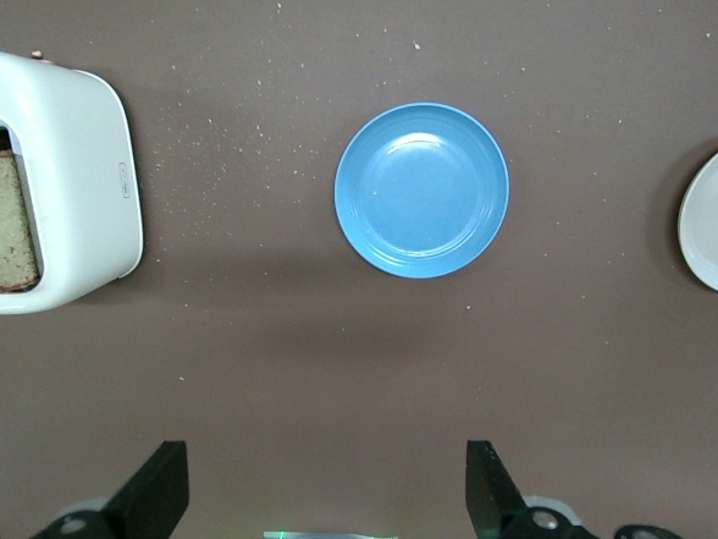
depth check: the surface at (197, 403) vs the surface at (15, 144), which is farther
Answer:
The surface at (197, 403) is farther.
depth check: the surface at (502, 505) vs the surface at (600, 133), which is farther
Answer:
The surface at (600, 133) is farther.
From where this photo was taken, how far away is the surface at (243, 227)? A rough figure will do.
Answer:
About 57 centimetres.
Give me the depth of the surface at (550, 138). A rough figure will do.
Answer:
The camera is 55 centimetres from the surface at (550, 138).
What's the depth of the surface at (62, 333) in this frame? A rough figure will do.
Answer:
The camera is 59 centimetres from the surface at (62, 333).
